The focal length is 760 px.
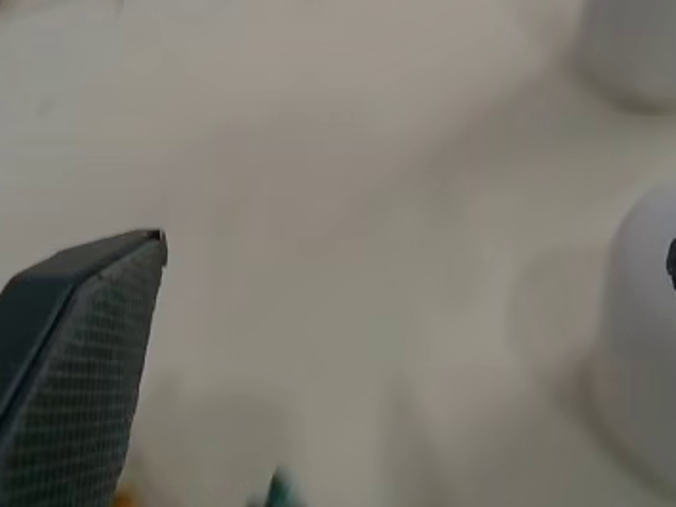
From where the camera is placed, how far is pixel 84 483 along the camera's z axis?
7.6 cm

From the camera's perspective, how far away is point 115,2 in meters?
0.433

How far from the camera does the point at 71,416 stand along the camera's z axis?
72mm

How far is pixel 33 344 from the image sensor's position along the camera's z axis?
0.068 metres

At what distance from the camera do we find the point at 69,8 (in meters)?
0.438

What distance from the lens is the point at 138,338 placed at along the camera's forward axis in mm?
93

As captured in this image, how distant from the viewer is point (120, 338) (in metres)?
0.086

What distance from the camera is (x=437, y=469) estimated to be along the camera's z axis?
227mm

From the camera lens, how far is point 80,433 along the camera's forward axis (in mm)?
75

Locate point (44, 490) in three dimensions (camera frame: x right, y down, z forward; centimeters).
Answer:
(-2.6, 2.1, 6.8)
